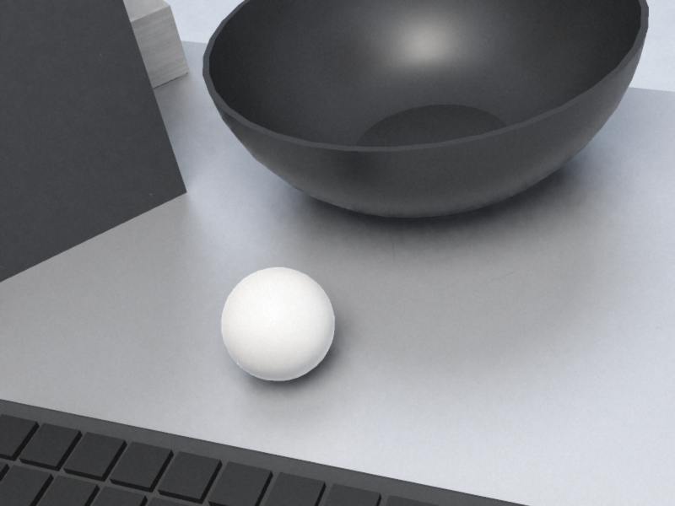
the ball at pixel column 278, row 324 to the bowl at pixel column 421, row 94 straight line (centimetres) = 20.3
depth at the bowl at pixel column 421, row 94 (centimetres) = 48.9
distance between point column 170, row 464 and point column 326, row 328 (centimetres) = 7.3
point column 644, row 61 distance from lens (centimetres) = 222.3
